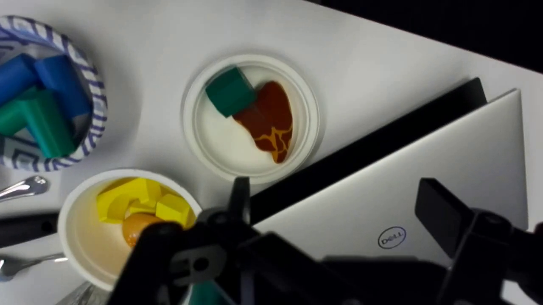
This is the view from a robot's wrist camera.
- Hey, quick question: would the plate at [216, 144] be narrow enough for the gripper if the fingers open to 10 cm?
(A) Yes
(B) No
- (B) No
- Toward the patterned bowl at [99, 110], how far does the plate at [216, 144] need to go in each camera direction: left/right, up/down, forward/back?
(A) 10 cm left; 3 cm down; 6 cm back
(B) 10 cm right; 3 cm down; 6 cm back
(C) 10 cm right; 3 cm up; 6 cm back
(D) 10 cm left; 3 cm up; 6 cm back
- (D) 10 cm left; 3 cm up; 6 cm back
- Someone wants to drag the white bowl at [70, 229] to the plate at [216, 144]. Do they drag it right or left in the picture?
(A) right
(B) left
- (A) right
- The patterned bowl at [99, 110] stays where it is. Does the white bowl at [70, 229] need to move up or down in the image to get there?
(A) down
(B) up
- (B) up
